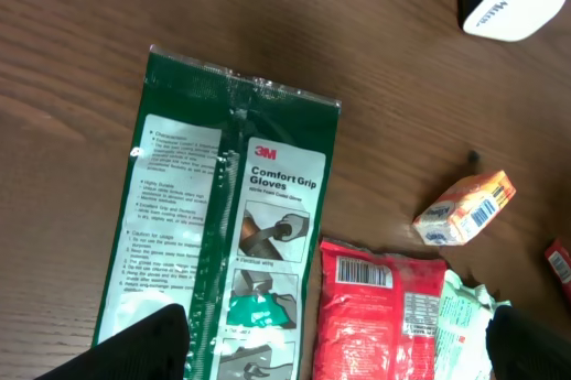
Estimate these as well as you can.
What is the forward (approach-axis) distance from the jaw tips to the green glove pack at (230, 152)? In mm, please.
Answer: 171 millimetres forward.
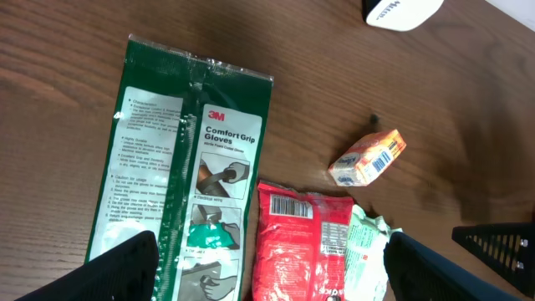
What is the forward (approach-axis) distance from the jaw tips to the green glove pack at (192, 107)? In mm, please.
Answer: 176 millimetres forward.
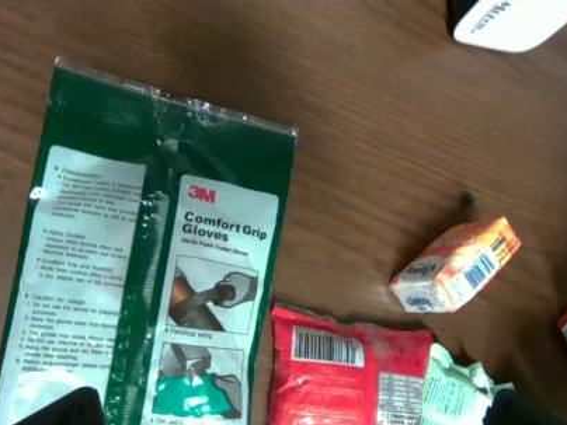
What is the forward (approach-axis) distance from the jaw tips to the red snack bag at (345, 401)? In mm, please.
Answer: 126 millimetres forward.
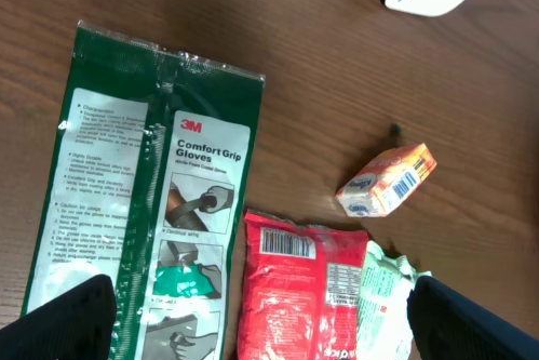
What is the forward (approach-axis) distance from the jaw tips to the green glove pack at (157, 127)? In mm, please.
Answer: 171 millimetres forward.
